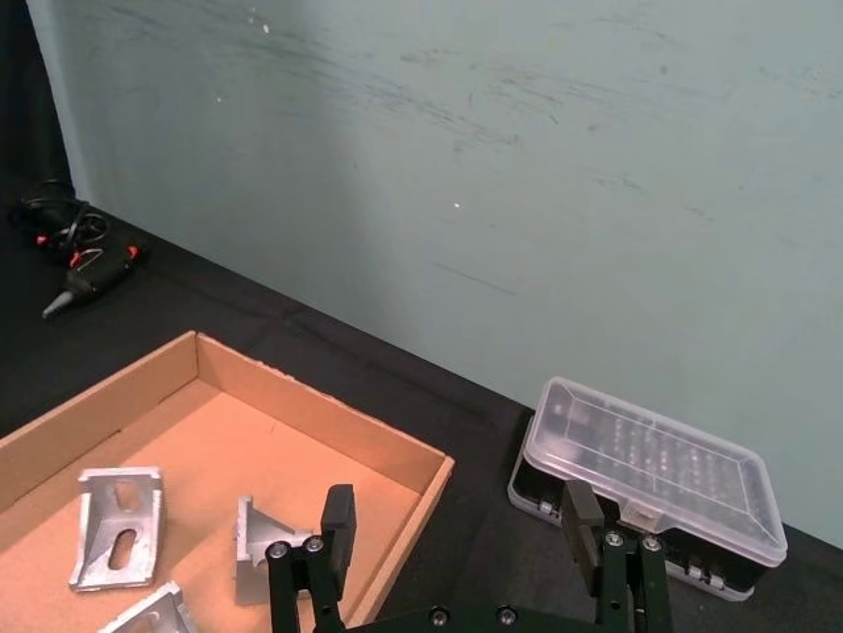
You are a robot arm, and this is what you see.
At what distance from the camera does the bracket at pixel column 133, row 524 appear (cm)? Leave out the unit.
27.5
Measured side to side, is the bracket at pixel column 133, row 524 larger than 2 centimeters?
Yes
